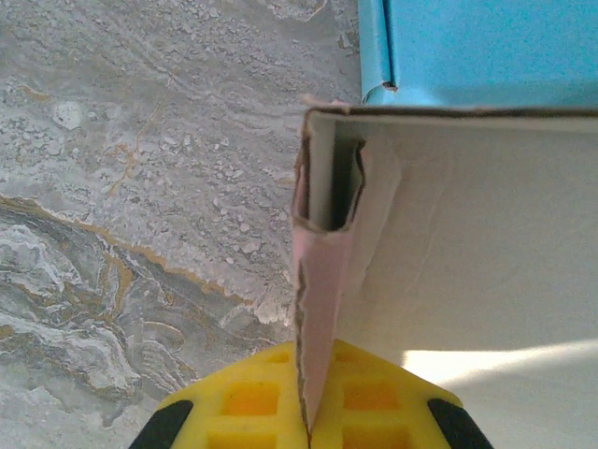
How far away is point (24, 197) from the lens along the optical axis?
0.441 ft

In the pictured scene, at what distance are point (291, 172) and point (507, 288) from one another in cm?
8.5

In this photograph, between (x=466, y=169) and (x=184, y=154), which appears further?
(x=184, y=154)

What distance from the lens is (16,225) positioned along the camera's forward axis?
13.5 centimetres

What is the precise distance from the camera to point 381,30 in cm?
10.5

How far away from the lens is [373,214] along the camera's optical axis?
120mm

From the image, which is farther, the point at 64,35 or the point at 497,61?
the point at 64,35

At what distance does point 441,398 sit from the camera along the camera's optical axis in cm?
6.3

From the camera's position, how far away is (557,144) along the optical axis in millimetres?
112

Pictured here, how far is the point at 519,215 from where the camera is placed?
0.117m

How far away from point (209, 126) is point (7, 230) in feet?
0.277

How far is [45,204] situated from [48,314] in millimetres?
41

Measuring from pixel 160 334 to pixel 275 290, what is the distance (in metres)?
0.046

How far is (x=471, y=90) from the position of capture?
10.5 cm

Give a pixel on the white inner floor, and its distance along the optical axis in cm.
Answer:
(486,253), 12.0 cm

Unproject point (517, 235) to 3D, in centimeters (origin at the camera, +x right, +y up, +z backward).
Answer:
(7.0, -0.3, -11.9)

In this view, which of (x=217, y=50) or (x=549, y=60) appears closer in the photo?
(x=549, y=60)

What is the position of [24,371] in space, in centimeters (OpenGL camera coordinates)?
(-10.5, -5.5, -13.6)
